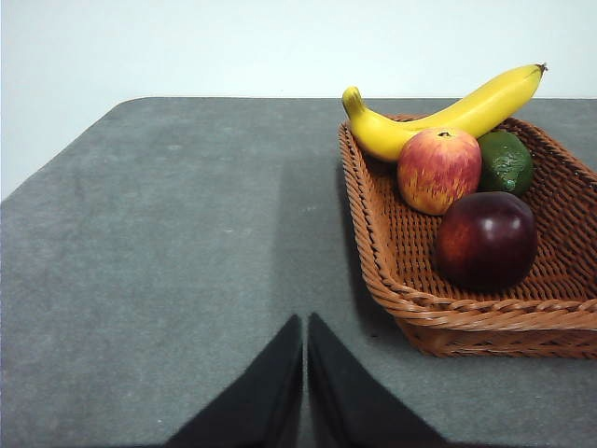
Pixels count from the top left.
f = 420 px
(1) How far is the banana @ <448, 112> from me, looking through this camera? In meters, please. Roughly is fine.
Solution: Approximately 0.41 meters.
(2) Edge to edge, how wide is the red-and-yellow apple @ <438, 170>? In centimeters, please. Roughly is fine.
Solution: It measures about 7 centimeters.
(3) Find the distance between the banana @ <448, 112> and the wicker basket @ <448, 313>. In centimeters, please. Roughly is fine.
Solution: Estimated: 26 centimeters.
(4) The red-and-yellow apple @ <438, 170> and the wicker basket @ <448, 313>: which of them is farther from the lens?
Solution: The red-and-yellow apple is further away.
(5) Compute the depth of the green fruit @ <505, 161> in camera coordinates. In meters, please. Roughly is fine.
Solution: I'd say 0.36 meters.
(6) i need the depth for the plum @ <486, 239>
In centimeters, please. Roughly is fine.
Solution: It's roughly 26 centimeters from the lens.
